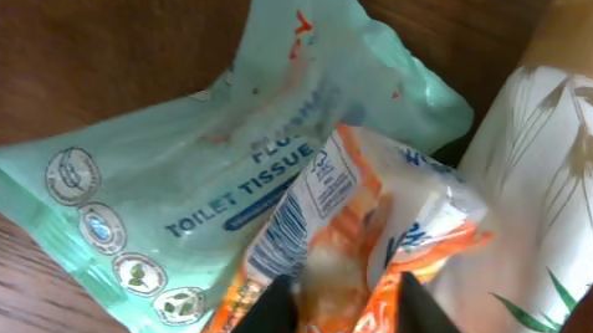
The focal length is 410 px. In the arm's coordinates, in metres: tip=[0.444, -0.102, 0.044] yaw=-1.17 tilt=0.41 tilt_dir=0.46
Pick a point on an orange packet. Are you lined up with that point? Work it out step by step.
Orange packet: pixel (378, 214)
Going straight down, the gripper lands at: (344, 295)
Error right in the picture ≈ 0.008 m
Error up in the picture ≈ 0.021 m
Picture right, in the arm's axes = (cos(yaw), sin(yaw)) = (cos(-1.17), sin(-1.17)) = (0.390, -0.921)
Picture up, in the arm's axes = (-sin(yaw), cos(yaw)) = (0.921, 0.390)
Move = error right × picture right + error up × picture up = 0.008 × (0.390, -0.921) + 0.021 × (0.921, 0.390) = (0.022, 0.001) m
Target = tip + move = (0.444, -0.102) + (0.022, 0.001) = (0.466, -0.101) m
Length of the move = √(0.022² + 0.001²) = 0.022 m
Lined up (within 0.02 m)? 0.022 ≥ 0.02, so no
